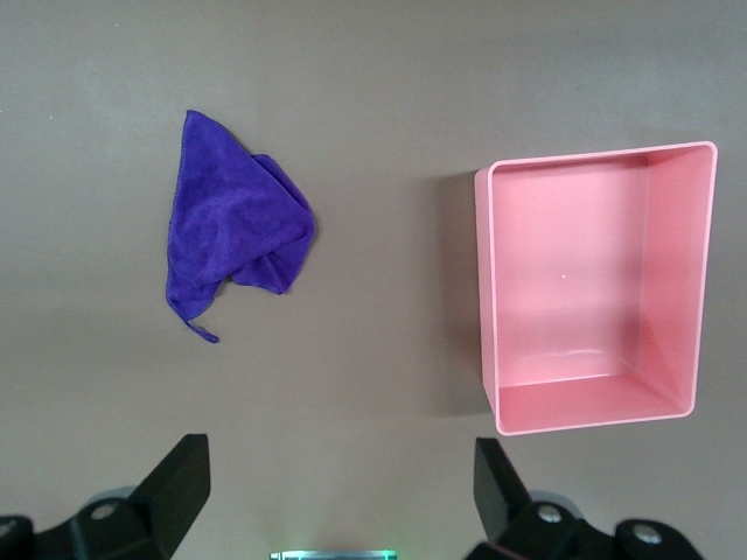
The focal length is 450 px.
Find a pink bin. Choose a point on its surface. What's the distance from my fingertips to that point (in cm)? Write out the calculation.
Where the fingertips would meet: at (346, 446), depth ~ 16.4 cm
Pink bin: at (592, 239), depth ~ 58.6 cm
Forward = object depth - fingertip depth = 58.6 - 16.4 = 42.2 cm
Right of the fingertips ~ 29.2 cm
Down from the fingertips ~ -11.5 cm
Distance = sqrt(forward**2 + right**2 + down**2) = sqrt(42.2**2 + 29.2**2 + (-11.5)**2) = 52.6 cm
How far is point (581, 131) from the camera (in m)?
0.555
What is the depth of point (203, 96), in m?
0.534
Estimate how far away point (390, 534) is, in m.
0.694
